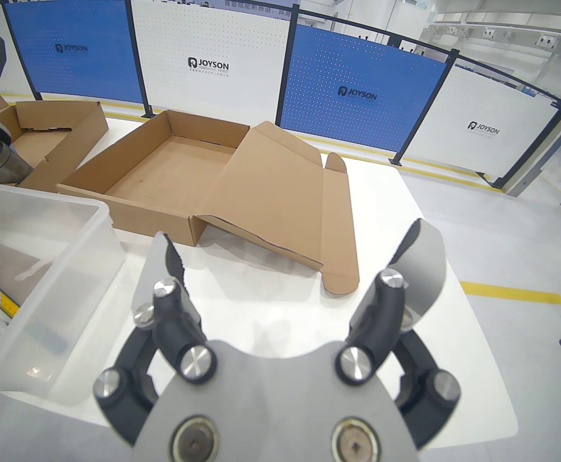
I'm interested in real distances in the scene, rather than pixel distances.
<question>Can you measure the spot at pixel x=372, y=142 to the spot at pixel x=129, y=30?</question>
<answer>272.5 cm</answer>
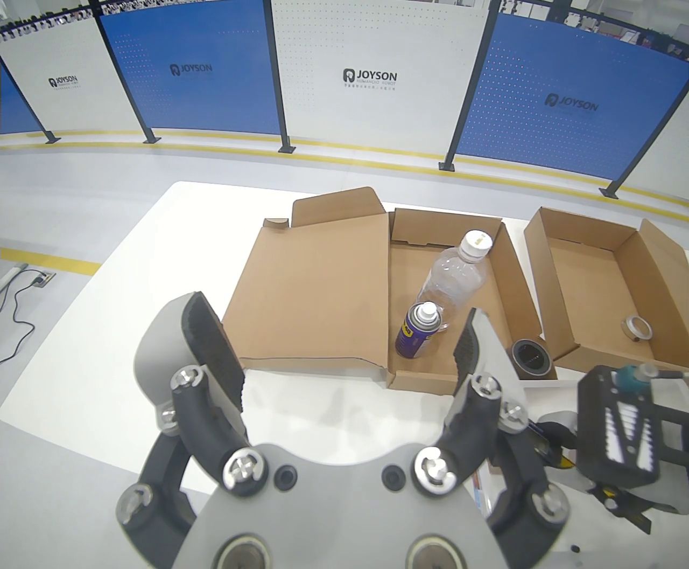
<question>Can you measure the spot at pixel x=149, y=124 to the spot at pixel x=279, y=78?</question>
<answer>156.2 cm</answer>
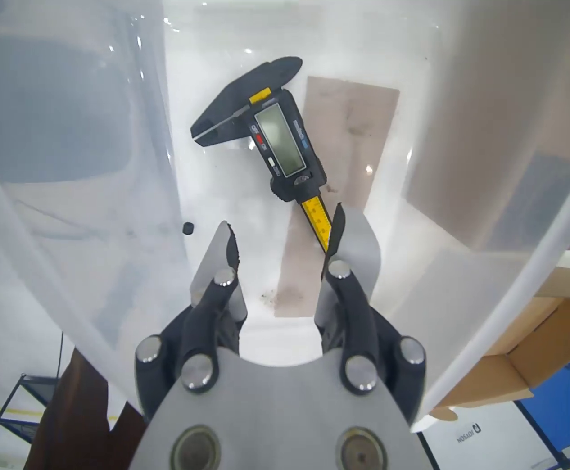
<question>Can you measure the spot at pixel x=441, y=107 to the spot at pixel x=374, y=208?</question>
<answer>7.8 cm</answer>
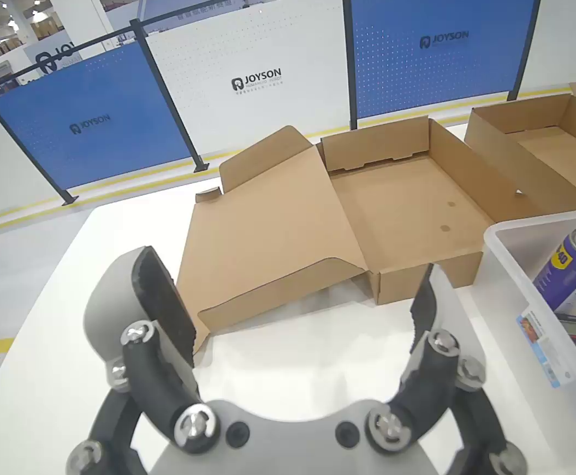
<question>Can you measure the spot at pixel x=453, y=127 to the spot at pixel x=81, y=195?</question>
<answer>339.4 cm</answer>
